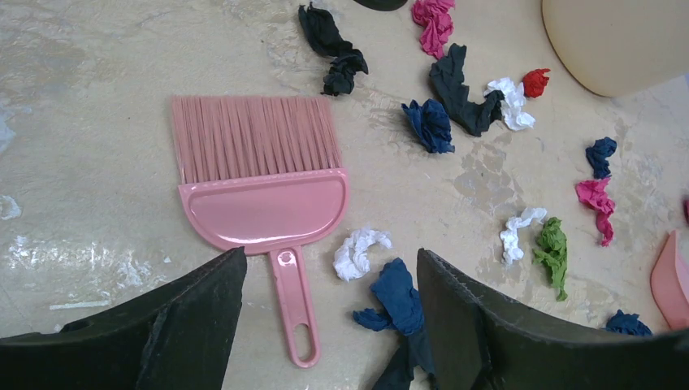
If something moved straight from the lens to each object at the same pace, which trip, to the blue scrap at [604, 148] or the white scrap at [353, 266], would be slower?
the blue scrap

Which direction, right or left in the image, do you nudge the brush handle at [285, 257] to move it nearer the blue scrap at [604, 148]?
right

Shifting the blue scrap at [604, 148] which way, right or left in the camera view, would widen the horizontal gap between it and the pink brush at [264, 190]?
right

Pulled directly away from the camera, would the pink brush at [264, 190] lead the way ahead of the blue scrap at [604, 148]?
no

